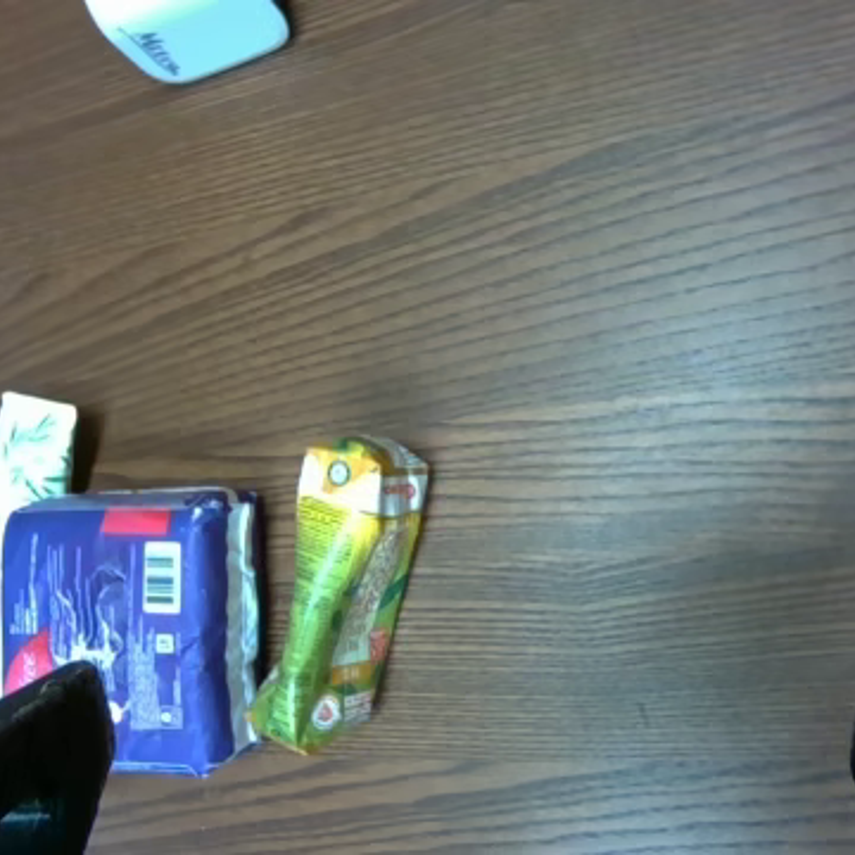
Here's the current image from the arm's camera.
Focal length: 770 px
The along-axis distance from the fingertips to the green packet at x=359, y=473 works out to 221 mm.
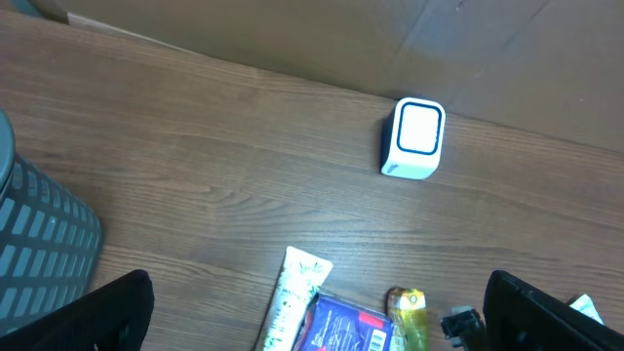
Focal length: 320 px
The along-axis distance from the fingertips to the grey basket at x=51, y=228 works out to 203 mm.
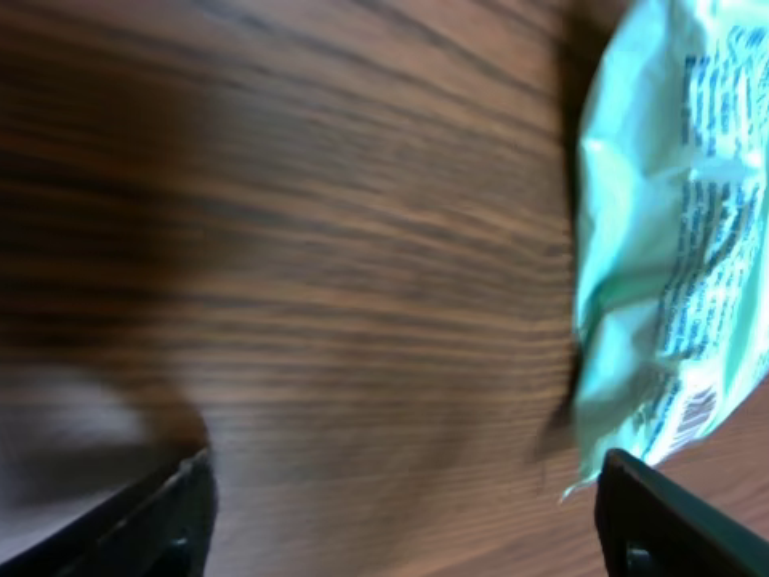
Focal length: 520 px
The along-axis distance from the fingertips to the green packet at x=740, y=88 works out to 33 mm.
